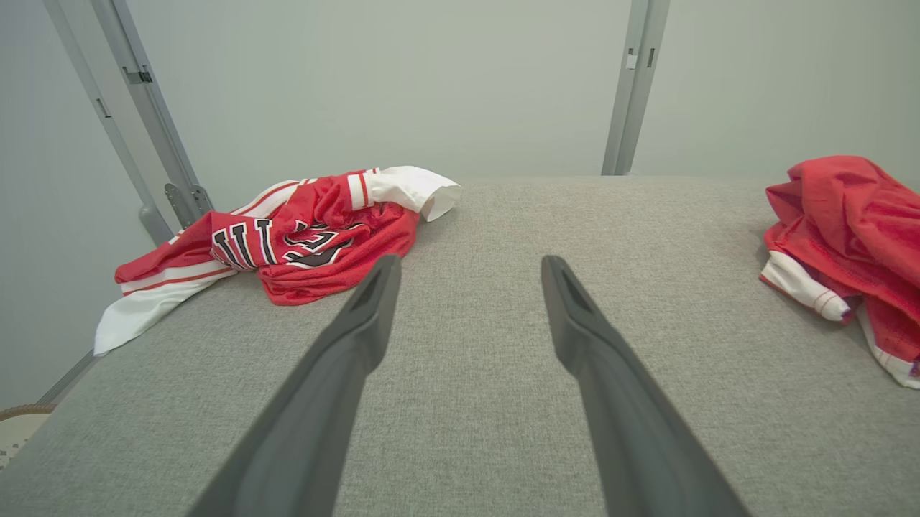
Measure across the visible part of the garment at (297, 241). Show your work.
True span ≈ 30.3 cm
Edges: (119, 286), (453, 202)
Span in pixels = √((453 − 119)² + (286 − 202)²) = 344 px
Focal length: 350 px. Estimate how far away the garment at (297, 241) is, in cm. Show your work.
Distance from the camera = focal length × true span / span in pixels = 350 × 30.3 / 344 = 30.8 cm
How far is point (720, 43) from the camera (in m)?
0.60
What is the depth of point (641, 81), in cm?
64.9
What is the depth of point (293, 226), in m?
0.29
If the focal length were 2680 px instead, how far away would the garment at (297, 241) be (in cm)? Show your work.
Distance from the camera = focal length × true span / span in pixels = 2680 × 30.3 / 344 = 236.1 cm
